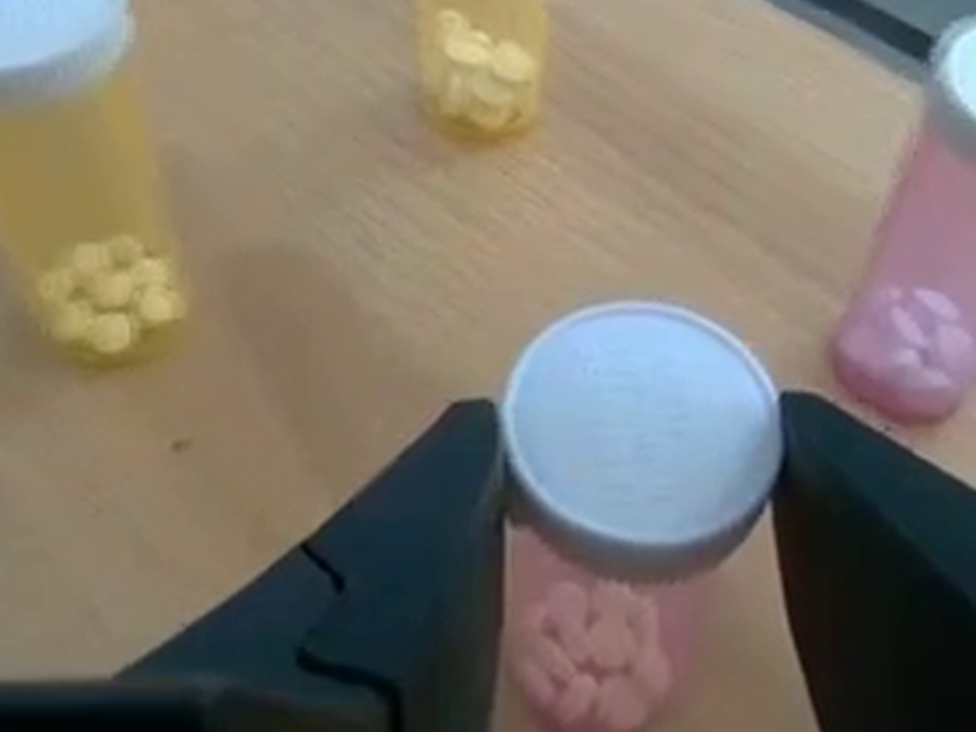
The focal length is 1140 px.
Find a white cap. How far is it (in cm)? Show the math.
Location: (641, 394)
Edges: (641, 302), (641, 579)
Apparent span = 579 - 302 = 277 px
Real span ≈ 2.6 cm
Distance from the camera = focal length * real span / apparent span = 1140 * 2.6 / 277 = 10.7 cm
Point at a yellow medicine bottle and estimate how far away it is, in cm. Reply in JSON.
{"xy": [12, 15], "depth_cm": 13.5}
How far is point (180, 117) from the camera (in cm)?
21.7
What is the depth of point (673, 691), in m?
0.149
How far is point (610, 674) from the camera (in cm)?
14.2
